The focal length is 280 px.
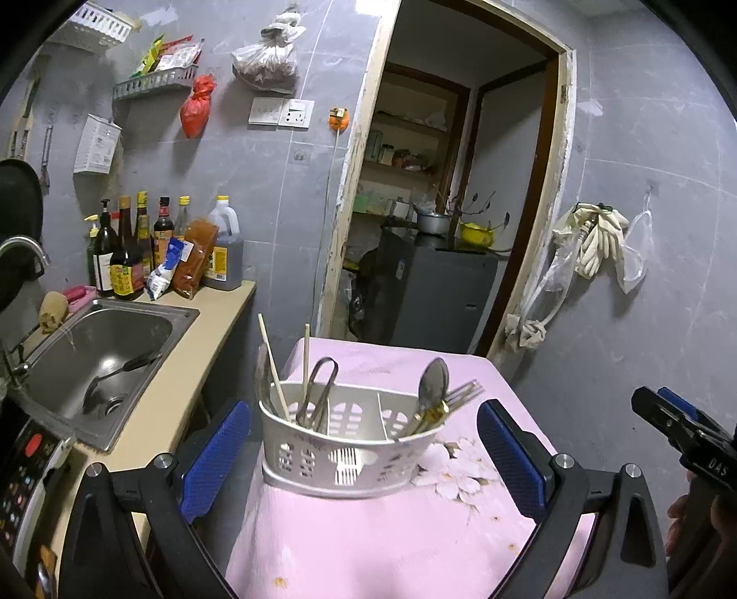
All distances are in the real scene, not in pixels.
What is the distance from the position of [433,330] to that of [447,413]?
46.89 inches

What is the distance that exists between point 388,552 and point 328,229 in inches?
30.06

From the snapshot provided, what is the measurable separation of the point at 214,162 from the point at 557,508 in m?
0.898

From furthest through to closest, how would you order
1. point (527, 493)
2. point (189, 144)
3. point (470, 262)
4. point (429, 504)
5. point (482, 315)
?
point (482, 315) → point (470, 262) → point (189, 144) → point (429, 504) → point (527, 493)

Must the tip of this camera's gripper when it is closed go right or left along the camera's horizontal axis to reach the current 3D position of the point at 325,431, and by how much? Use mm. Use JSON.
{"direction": "left", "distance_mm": 40}

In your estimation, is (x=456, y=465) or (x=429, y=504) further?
(x=456, y=465)

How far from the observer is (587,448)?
65.3cm

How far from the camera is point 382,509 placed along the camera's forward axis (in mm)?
289

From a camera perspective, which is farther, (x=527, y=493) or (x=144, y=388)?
(x=144, y=388)

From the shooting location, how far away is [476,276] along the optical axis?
133.9 cm

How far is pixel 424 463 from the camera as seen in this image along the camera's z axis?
1.197ft

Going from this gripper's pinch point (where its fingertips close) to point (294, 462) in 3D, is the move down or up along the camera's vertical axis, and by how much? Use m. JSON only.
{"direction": "down", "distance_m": 0.110}

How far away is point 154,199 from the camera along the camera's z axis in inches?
24.86

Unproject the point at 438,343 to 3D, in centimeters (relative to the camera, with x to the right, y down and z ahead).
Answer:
(40.0, 12.0, 148.4)

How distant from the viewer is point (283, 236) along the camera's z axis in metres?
0.768

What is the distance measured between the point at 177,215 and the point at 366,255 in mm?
1336

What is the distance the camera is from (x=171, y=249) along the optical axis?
637 mm

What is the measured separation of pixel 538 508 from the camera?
55 mm

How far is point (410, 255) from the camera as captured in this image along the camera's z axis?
1.258 meters

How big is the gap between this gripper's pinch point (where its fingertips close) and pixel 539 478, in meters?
0.087

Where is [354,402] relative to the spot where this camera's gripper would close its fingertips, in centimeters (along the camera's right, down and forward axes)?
(-1.0, 5.8, 18.3)

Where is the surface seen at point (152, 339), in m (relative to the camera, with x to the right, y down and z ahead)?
(-0.506, 0.045, 0.538)

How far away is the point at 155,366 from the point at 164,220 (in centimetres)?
48.7

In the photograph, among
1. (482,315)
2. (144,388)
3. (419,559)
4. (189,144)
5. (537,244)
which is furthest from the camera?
(482,315)

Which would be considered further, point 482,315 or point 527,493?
point 482,315

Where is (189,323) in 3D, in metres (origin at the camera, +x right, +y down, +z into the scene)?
(-0.378, 0.006, 0.531)

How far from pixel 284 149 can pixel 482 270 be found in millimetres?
1083
